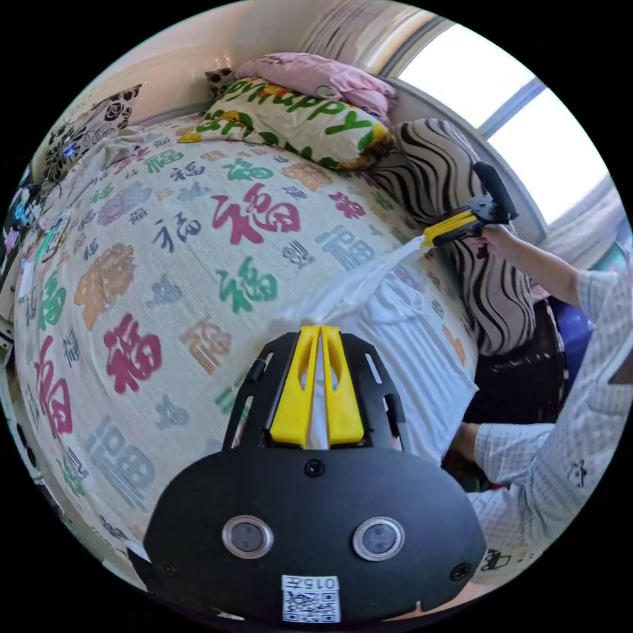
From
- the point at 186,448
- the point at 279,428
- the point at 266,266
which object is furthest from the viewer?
the point at 266,266

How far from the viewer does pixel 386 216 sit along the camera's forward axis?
2.185 ft

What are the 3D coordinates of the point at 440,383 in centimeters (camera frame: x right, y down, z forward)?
(35.4, 17.9, 46.5)

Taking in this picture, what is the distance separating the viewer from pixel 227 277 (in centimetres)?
33.0

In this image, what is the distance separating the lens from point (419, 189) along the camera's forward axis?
2.216 ft

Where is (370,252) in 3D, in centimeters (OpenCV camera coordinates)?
(14.7, -21.1, 52.1)

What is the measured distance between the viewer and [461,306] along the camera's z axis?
0.686 meters

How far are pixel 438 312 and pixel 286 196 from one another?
2.053ft

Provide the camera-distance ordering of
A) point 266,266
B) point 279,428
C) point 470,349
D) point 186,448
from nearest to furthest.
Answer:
point 279,428 → point 186,448 → point 266,266 → point 470,349

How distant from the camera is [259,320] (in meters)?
0.328

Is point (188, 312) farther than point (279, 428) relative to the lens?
Yes

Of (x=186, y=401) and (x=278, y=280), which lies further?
(x=278, y=280)

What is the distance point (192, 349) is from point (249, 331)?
0.349ft

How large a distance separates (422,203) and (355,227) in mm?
498

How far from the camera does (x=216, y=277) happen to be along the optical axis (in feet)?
1.055

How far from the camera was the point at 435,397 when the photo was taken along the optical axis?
0.443m

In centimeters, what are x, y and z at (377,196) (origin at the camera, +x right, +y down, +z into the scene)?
(25.8, -57.4, 71.0)

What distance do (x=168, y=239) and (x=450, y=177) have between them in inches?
36.04

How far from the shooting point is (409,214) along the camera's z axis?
793 millimetres

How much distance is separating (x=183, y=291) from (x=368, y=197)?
0.763 meters

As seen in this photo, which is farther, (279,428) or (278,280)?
(278,280)

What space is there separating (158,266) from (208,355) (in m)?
0.219

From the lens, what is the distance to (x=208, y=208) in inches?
14.27
